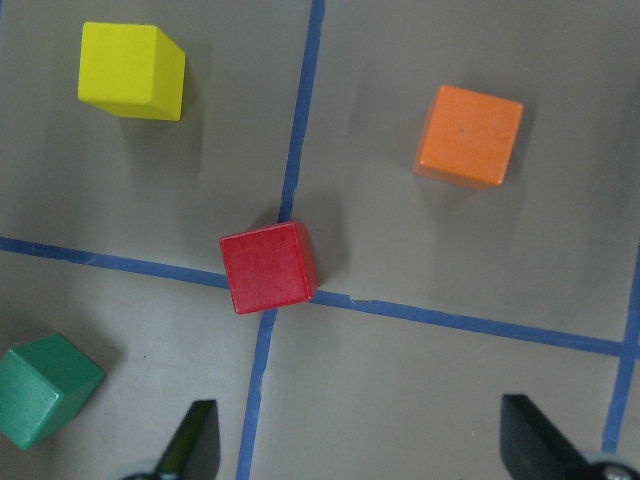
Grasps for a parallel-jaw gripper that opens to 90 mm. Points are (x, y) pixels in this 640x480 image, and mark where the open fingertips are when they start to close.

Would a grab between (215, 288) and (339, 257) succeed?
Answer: Yes

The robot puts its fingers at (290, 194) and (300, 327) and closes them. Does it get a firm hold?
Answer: Yes

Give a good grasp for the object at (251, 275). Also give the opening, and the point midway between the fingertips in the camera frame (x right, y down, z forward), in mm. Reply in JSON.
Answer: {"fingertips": [[223, 275], [327, 252]], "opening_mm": 71, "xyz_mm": [-31, 16, 307]}

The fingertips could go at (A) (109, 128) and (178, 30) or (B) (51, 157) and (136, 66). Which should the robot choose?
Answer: A

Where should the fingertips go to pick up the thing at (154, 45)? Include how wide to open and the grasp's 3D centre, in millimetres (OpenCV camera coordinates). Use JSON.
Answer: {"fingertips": [[92, 119], [189, 33]], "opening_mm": 88, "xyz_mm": [-122, -110, 312]}

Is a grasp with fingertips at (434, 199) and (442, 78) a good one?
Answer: Yes

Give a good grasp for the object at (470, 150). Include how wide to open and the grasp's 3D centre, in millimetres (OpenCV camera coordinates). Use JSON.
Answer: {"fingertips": [[406, 129], [516, 157]], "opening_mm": 71, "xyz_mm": [88, -62, 296]}

